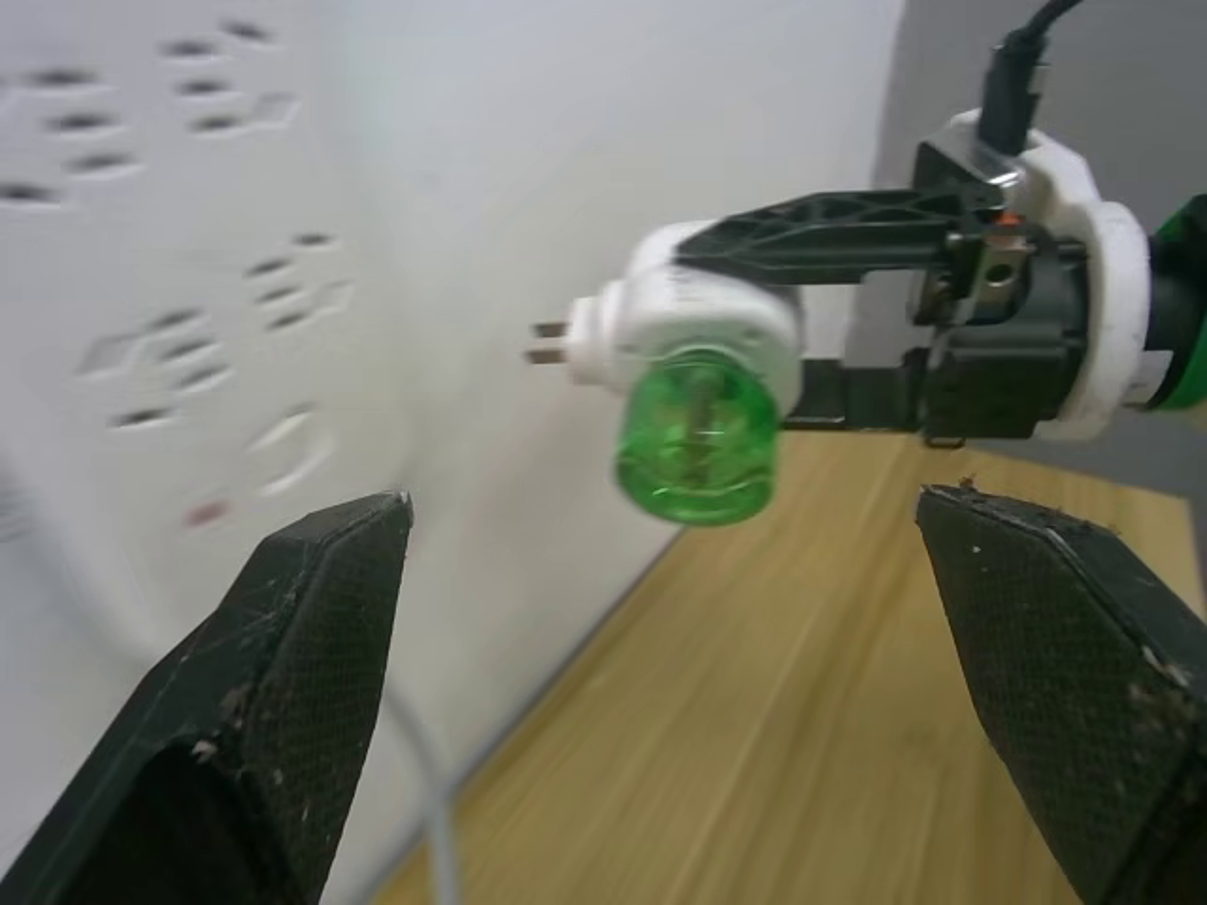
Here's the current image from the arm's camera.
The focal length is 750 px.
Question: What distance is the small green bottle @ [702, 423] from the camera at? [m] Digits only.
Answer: 0.179

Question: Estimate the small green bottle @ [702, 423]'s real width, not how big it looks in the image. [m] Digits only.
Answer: 0.037

